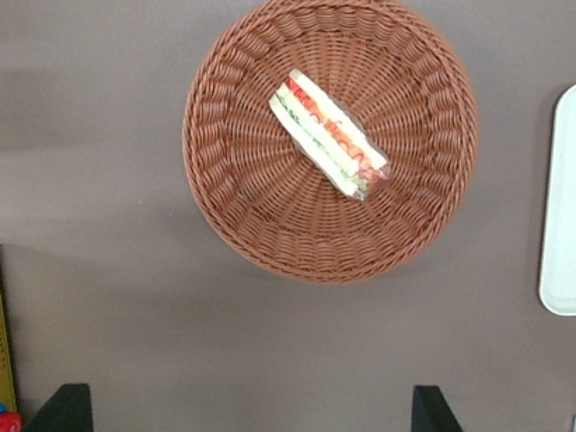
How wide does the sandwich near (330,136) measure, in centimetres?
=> About 5.1 cm
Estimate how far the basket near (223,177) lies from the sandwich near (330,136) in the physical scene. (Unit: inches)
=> About 5.6 in
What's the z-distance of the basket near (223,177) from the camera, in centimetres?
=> About 58.2 cm
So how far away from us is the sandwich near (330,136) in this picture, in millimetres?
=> About 495 mm
